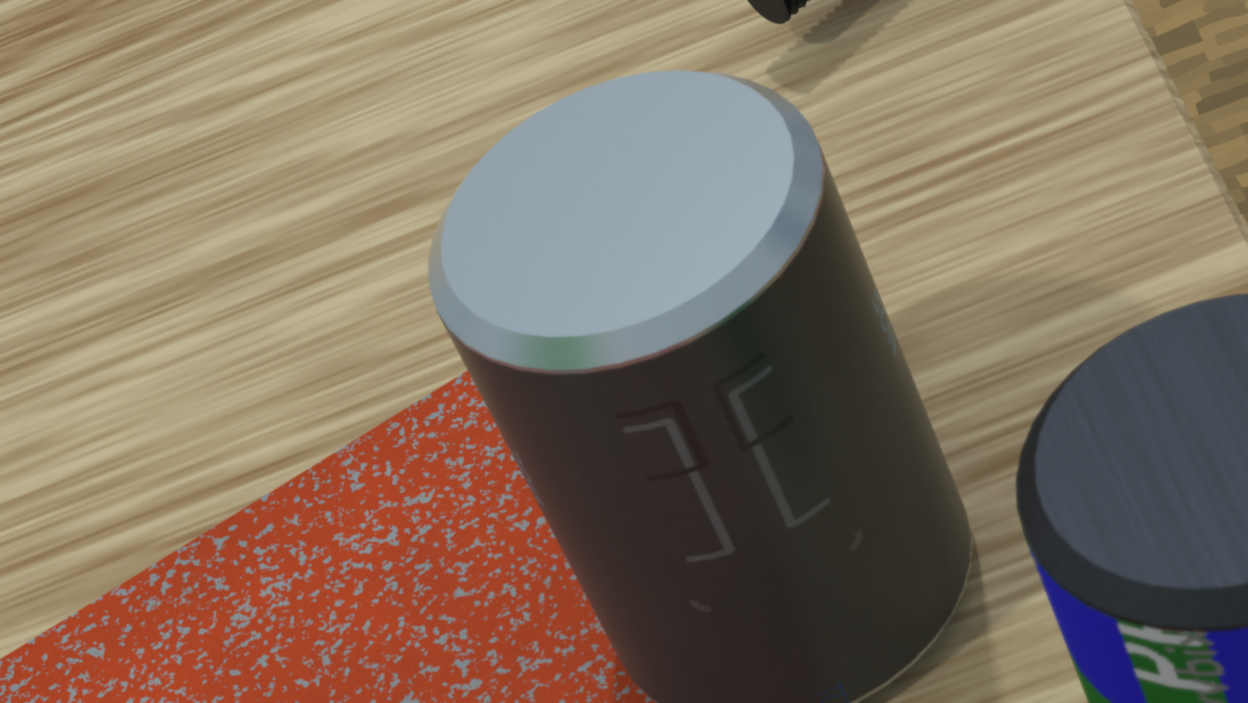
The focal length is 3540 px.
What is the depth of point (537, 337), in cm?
60.7
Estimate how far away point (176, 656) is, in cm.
74.3
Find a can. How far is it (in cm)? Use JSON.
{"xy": [704, 391], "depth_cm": 60.8}
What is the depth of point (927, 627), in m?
0.668
